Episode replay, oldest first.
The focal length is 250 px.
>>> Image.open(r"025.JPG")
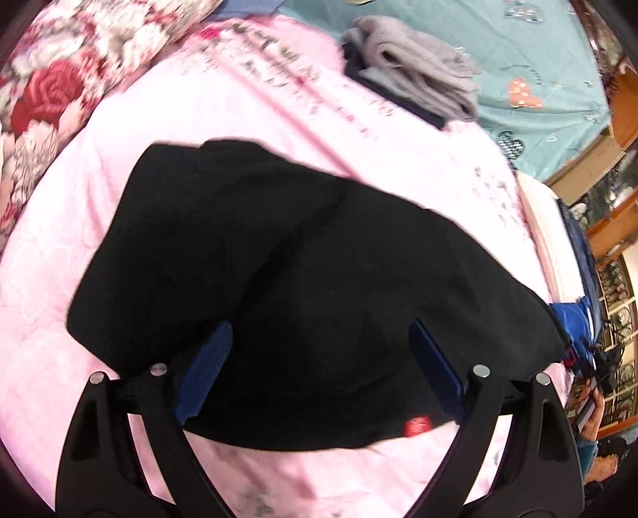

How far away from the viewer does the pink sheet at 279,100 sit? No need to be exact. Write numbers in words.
two hundred forty-six millimetres

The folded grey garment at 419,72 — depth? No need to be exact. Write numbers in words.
two hundred ninety-four millimetres

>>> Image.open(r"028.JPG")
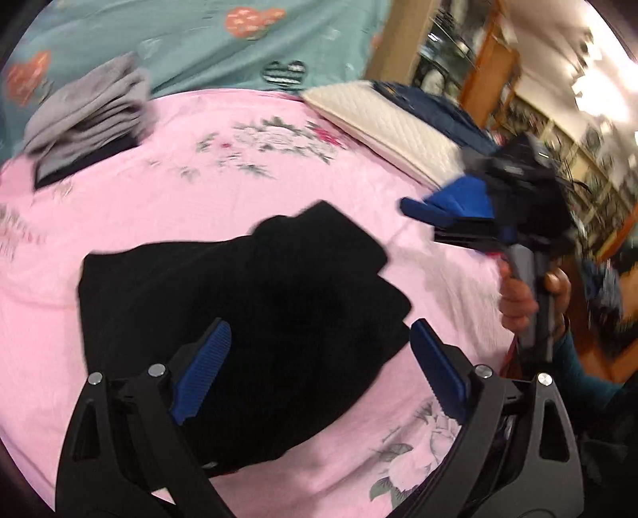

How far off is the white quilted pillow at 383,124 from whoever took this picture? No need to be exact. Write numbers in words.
five hundred forty-three millimetres

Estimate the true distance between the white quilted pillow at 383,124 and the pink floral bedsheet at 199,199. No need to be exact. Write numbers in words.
four hundred seventy-six millimetres

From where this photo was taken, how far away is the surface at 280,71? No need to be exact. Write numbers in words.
five hundred ninety-nine millimetres

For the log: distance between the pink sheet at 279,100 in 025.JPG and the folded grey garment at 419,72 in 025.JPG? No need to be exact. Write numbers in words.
two hundred forty-four millimetres

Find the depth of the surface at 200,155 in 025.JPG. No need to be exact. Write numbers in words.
one hundred twenty-four millimetres

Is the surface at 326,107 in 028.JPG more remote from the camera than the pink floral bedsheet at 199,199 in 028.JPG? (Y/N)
Y

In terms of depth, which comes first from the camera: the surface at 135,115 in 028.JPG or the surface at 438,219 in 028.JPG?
the surface at 438,219 in 028.JPG

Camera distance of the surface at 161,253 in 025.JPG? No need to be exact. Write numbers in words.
one hundred four millimetres

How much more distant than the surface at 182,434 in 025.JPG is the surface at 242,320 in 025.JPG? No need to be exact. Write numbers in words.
seventy millimetres

